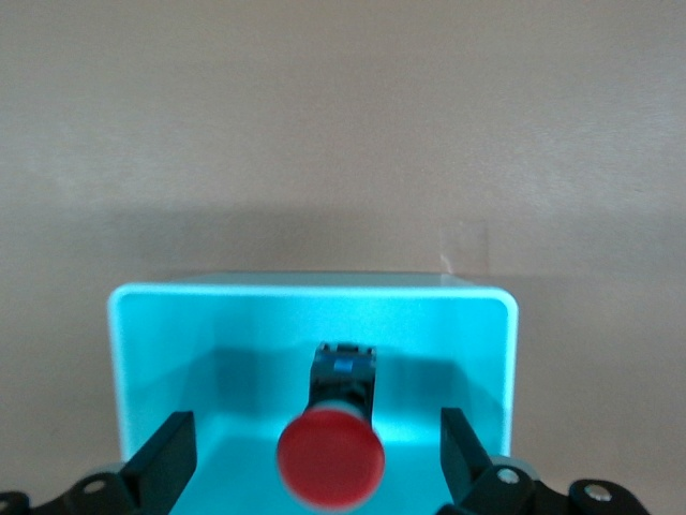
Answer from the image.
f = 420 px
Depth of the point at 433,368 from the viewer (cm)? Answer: 21
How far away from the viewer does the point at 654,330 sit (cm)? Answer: 20
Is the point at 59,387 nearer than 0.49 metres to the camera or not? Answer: yes
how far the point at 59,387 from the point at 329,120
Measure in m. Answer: 0.21
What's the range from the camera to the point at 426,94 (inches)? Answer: 8
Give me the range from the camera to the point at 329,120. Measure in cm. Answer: 20
